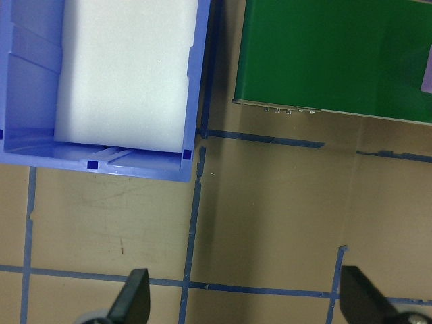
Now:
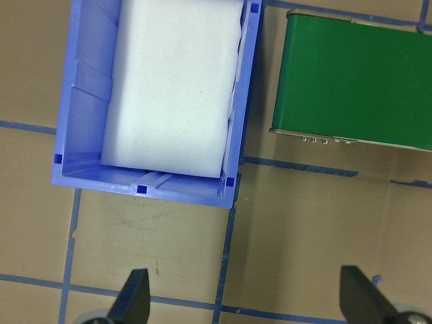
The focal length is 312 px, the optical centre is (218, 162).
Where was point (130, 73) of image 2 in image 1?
[81, 42]
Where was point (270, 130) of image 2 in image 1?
[232, 101]
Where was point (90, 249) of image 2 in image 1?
[50, 231]
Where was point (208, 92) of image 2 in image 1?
[167, 62]
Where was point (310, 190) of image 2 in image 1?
[276, 162]
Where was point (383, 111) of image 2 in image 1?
[347, 78]
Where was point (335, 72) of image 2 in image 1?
[298, 38]
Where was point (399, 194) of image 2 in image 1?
[365, 164]
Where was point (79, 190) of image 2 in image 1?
[34, 168]
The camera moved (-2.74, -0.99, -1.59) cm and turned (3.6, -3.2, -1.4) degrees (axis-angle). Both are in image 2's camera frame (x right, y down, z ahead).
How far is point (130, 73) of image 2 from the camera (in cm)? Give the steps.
Same point in image 1: (81, 42)
Lens distortion: small
Corrected for the turn = (81, 42) rotated by (-3.6, 3.2, 1.4) degrees = (107, 63)
Parallax in x = 107 − 130 = -23 px
Pixels from centre = 107 − 218 = -111 px
Depth = (focal length × move right − pixels from centre × move ahead) / parallax = (312 × (-2.74) − (-111) × (-1.59)) / (-23) = (-854.88 − 176.49) / (-23) = -1031.37 / (-23) = 44.8 cm
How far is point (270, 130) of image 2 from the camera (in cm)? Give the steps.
Same point in image 1: (232, 101)
Lens distortion: small
Corrected for the turn = (232, 101) rotated by (-3.6, 3.2, 1.4) degrees = (251, 121)
Parallax in x = 251 − 270 = -19 px
Pixels from centre = 251 − 218 = 33 px
Depth = (focal length × move right − pixels from centre × move ahead) / parallax = (312 × (-2.74) − 33 × (-1.59)) / (-19) = (-854.88 − (-52.47)) / (-19) = -802.41 / (-19) = 42.2 cm
